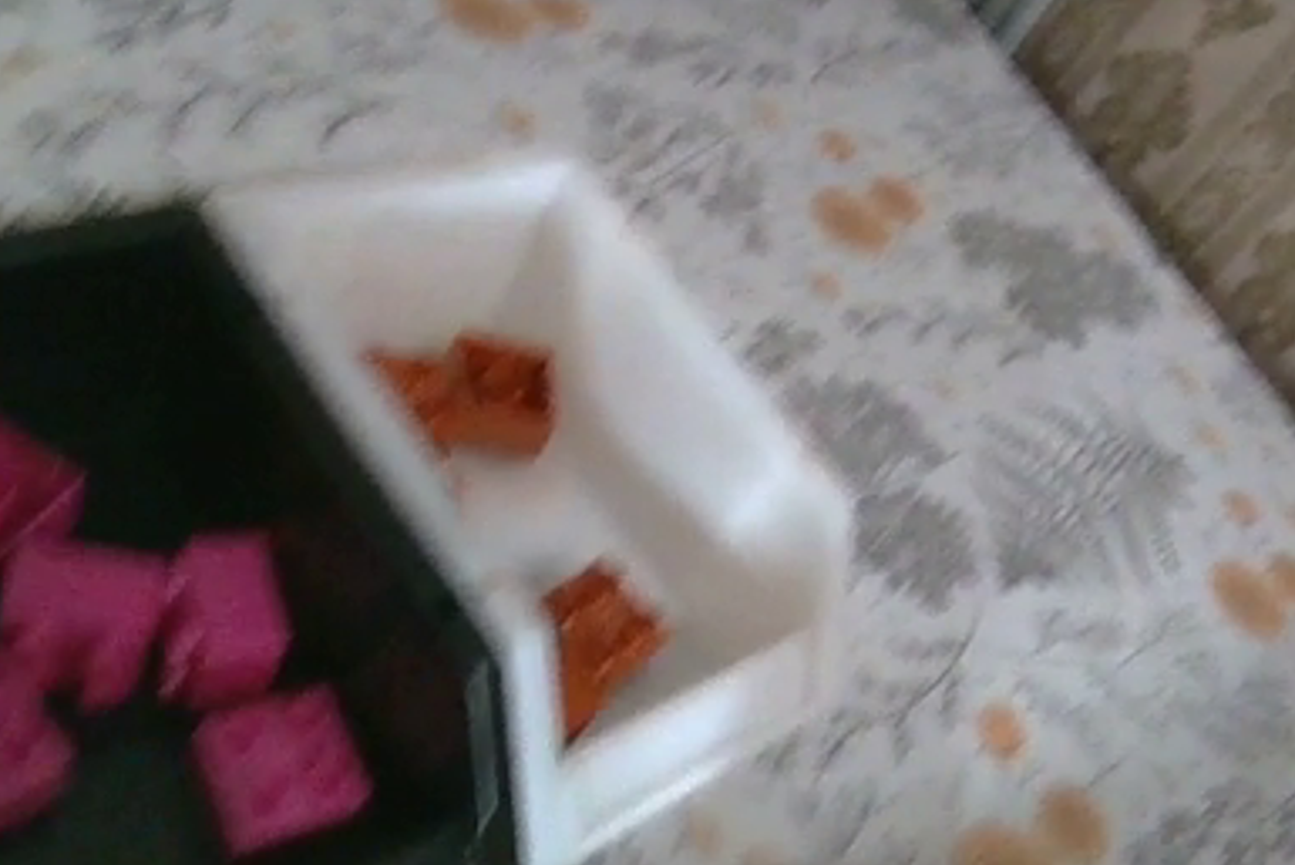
> To keep a napkin apart from the magenta brick seen at (277, 758), which side of the photo, left or right, should it be placed on?
right
> Is a small cleared corner of the counter enough for the black tray seen at (119, 338) if it's enough for the magenta brick seen at (277, 758)?
no
> If every pixel's y were replaced by height minus y, which side would the magenta brick seen at (277, 758) land on, left or right?
left
